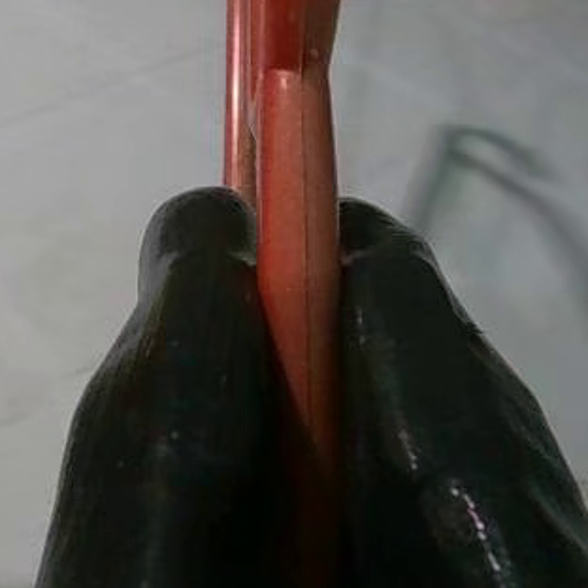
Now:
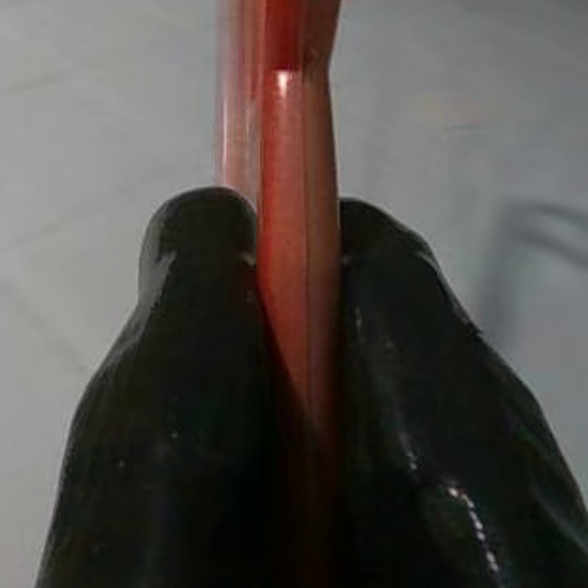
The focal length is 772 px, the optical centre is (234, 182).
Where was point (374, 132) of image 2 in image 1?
[444, 17]
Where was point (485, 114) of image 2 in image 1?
[544, 10]
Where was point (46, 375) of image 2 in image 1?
[188, 156]
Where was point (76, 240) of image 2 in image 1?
[196, 73]
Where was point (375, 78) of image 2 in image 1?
out of view
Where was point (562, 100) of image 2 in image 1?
out of view
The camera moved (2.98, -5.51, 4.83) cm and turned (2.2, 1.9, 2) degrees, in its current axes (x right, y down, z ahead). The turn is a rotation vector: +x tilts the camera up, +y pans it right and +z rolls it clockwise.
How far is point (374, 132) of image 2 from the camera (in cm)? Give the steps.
Match in image 1: (444, 17)
Lens distortion: small
Corrected for the turn = (444, 17) rotated by (-2.2, -1.9, -2) degrees = (410, 42)
Shift in y = 42 − 132 = -90 px
Pixels from centre = 42 − 182 = -140 px
Depth = (focal length × move down − pixels from centre × move ahead) / shift = (772 × (-5.51) − (-140) × 4.83) / (-90) = (-4253.72 − (-676.2)) / (-90) = -3577.52 / (-90) = 39.8 cm
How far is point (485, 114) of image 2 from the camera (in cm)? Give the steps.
Match in image 1: (544, 10)
Lens distortion: small
Corrected for the turn = (544, 10) rotated by (-2.2, -1.9, -2) degrees = (507, 33)
Shift in y = 33 − 114 = -81 px
Pixels from centre = 33 − 182 = -149 px
Depth = (focal length × move down − pixels from centre × move ahead) / shift = (772 × (-5.51) − (-149) × 4.83) / (-81) = (-4253.72 − (-719.67)) / (-81) = -3534.05 / (-81) = 43.6 cm
